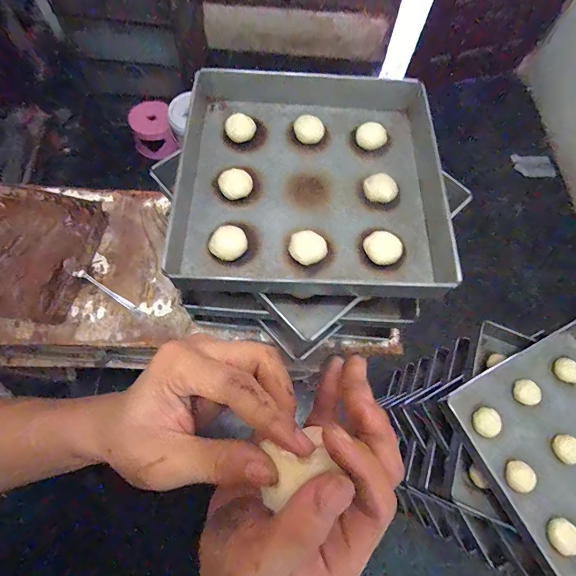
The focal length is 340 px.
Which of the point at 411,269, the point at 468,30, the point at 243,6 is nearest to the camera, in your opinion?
the point at 411,269

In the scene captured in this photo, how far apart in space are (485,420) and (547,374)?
0.204m

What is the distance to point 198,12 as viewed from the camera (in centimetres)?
162.9

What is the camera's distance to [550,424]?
0.762 meters

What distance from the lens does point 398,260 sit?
537 mm

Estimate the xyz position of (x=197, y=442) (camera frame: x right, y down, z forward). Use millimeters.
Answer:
(-49, 84, 188)

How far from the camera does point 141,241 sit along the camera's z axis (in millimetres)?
797

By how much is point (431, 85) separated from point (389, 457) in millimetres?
2071

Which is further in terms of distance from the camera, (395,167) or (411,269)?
(395,167)

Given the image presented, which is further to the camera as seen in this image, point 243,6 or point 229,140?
point 243,6

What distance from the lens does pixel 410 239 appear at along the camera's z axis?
55.3 centimetres

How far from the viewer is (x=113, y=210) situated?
83.5 cm

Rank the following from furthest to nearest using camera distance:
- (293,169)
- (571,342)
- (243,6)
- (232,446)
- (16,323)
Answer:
1. (243,6)
2. (571,342)
3. (16,323)
4. (293,169)
5. (232,446)

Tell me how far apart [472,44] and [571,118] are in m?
0.675

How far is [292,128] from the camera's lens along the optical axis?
625 millimetres

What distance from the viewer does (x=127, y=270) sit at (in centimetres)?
78.7

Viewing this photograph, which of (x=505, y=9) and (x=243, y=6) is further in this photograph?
(x=243, y=6)

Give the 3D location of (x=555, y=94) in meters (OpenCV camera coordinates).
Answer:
(1.382, -1.001, 1.780)

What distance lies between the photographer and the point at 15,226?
75.1cm

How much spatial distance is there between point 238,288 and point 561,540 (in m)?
0.775

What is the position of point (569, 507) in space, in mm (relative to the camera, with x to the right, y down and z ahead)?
(579, 452, 707)

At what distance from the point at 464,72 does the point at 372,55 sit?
655 mm

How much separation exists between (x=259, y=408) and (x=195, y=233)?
1.357ft
